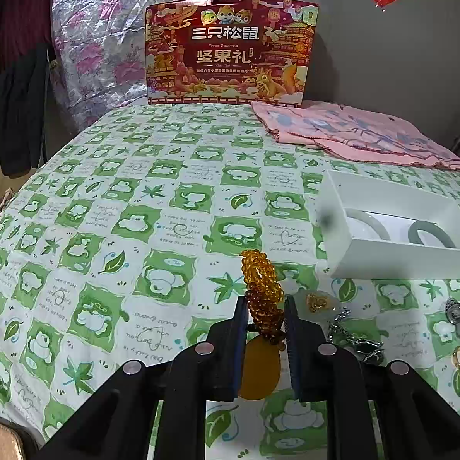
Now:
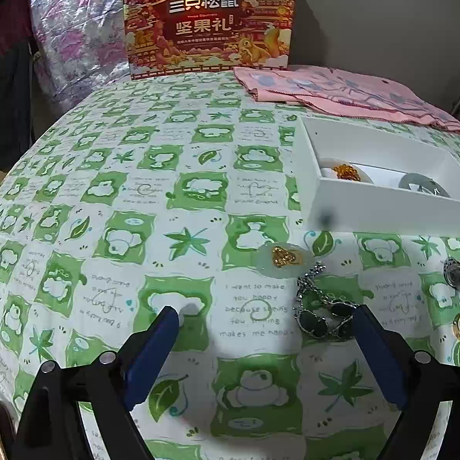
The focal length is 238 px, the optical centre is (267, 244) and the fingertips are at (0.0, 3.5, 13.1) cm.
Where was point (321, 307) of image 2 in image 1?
[347, 345]
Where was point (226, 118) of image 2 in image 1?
[251, 159]
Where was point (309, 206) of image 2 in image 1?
[338, 258]
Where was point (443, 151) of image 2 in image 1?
[448, 199]
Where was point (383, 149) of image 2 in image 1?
[396, 199]
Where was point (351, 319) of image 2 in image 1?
[374, 356]
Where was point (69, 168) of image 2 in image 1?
[94, 194]
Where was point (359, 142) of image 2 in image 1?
[377, 194]
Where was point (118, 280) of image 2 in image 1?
[164, 319]
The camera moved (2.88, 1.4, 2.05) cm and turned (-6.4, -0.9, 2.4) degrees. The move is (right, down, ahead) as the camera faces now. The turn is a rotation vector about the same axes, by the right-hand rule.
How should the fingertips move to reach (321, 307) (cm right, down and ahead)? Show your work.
In image 1: (347, 345)
Lens distortion: too large to triangulate
Estimated depth ≈ 13.2 cm
Right of the camera ≈ 3.1 cm
Down from the camera ≈ 3.7 cm
From the fingertips = (right, down, depth) - fingertips = (3.1, 3.7, 13.2) - (0.0, 3.5, 13.1) = (3.1, 0.2, 0.1) cm
Would closing now pinch that exact spot? maybe
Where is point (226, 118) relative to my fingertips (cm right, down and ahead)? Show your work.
In image 1: (251, 159)
Lens distortion: too large to triangulate
Estimated depth ≈ 25.8 cm
Right of the camera ≈ -5.0 cm
Down from the camera ≈ -15.3 cm
From the fingertips = (right, down, depth) - fingertips = (-5.0, -15.3, 25.8) - (0.0, 3.5, 13.1) = (-5.0, -18.8, 12.7) cm
Would closing now pinch that exact spot? no
